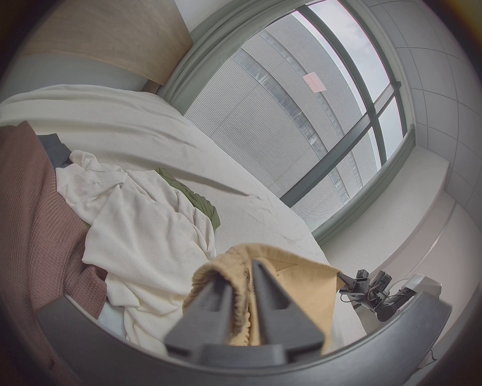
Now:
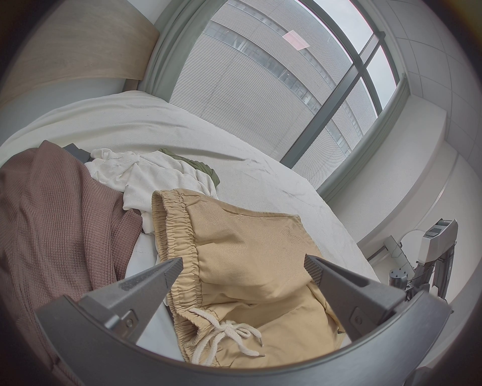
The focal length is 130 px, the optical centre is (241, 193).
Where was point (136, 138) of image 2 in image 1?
[134, 146]
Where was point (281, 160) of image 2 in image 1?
[281, 198]
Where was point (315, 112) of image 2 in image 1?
[320, 156]
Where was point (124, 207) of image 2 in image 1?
[84, 260]
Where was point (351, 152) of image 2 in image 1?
[350, 200]
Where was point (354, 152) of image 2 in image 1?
[353, 201]
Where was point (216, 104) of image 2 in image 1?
[228, 130]
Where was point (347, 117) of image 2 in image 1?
[349, 164]
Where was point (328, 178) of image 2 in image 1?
[324, 223]
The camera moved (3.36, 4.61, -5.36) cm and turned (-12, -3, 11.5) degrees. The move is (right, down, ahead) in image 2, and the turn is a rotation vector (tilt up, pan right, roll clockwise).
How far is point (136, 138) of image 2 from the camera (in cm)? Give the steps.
In image 1: (134, 146)
Lens distortion: too large to triangulate
Estimated depth ~ 27.9 cm
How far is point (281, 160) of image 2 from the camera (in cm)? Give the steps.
In image 1: (281, 198)
Lens distortion: small
Without the rotation = (281, 198) rotated by (12, 3, -11.5) degrees = (287, 161)
Disparity in x = 287 - 281 = 6 px, too small to triangulate
Estimated depth ~ 151.4 cm
